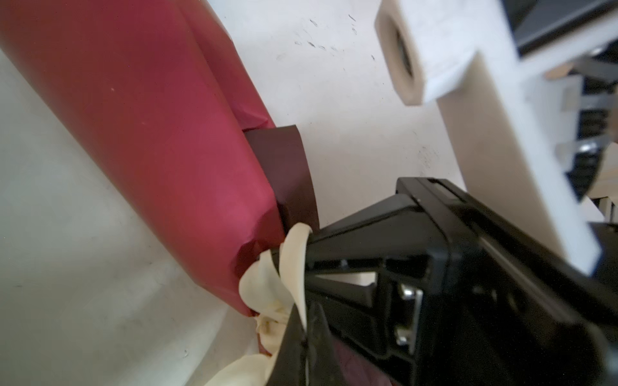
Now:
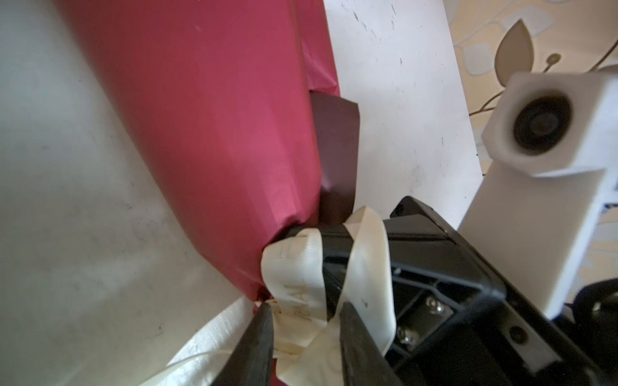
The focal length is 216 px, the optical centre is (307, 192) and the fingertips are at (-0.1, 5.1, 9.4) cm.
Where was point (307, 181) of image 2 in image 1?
[257, 201]
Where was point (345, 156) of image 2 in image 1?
[293, 169]
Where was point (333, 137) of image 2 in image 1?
[278, 159]
